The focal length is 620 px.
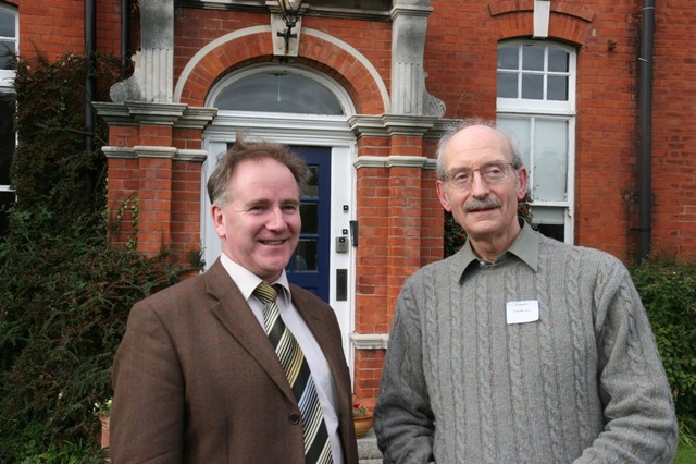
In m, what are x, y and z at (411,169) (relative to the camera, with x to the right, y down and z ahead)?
(0.55, -0.54, 5.35)

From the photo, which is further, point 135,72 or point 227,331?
point 135,72

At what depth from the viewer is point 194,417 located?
1663mm

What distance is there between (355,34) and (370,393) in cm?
312

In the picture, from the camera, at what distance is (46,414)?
182 inches

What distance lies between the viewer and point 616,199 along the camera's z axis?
21.1 feet

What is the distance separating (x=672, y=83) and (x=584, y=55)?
39.6 inches

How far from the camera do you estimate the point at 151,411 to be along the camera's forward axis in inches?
62.7

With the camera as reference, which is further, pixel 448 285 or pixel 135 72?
pixel 135 72

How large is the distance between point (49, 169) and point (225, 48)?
74.0 inches

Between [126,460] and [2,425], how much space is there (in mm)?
3761

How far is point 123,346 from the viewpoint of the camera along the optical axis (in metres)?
1.69

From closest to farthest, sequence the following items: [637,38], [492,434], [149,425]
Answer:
[149,425] → [492,434] → [637,38]

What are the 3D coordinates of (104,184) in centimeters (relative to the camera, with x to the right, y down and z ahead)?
(-214, -42, 546)

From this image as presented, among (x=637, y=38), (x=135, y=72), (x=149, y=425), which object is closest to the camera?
(x=149, y=425)

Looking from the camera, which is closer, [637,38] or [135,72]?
[135,72]

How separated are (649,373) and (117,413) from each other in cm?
149

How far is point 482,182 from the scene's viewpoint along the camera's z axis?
6.67 feet

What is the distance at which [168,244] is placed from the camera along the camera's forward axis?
4984 millimetres

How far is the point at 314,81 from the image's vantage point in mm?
5590

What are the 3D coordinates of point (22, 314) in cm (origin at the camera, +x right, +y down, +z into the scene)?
(-269, 68, 513)

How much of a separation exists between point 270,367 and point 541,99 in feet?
18.4

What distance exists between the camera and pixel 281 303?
2.05 m
